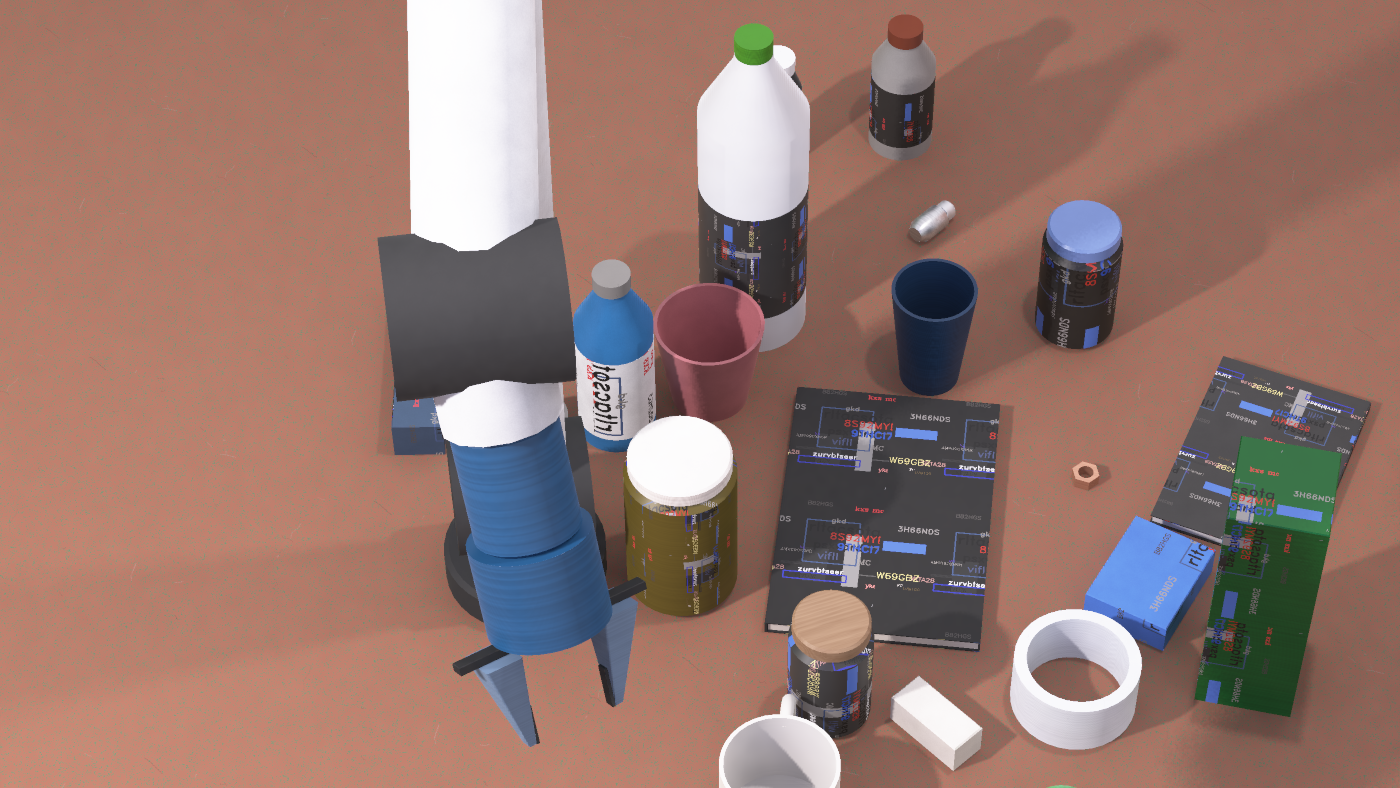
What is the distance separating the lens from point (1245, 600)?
7.662 feet

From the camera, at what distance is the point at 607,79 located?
2886 millimetres

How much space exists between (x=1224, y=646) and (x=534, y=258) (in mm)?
779

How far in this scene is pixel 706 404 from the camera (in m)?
2.599

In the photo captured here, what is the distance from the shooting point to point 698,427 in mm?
2423

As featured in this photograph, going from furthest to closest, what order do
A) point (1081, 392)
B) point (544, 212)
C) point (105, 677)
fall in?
point (1081, 392)
point (105, 677)
point (544, 212)

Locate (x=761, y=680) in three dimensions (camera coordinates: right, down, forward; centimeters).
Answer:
(4.6, 21.7, 245.3)

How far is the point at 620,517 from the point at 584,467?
160 millimetres

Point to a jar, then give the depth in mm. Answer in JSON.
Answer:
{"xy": [1079, 274], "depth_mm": 2595}

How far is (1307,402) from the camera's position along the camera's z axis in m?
2.617

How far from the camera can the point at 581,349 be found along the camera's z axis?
2.526 meters

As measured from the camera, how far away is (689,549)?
2424mm

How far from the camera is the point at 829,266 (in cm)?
273.3

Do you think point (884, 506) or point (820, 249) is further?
point (820, 249)

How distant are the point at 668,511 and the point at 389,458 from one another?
1.008ft

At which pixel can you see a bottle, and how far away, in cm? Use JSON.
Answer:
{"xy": [614, 359], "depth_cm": 251.7}

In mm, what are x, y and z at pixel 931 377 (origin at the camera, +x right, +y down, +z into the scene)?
(187, -13, 2617)

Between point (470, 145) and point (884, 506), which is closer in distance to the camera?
point (470, 145)

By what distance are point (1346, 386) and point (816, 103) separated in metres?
0.540
